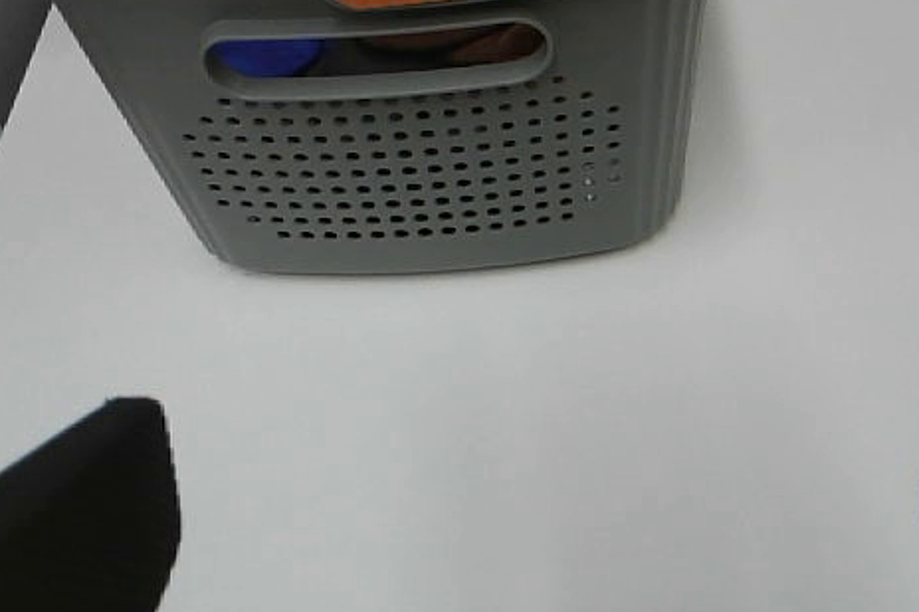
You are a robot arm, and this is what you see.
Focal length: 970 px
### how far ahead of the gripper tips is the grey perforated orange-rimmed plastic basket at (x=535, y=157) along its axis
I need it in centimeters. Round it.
approx. 27 cm

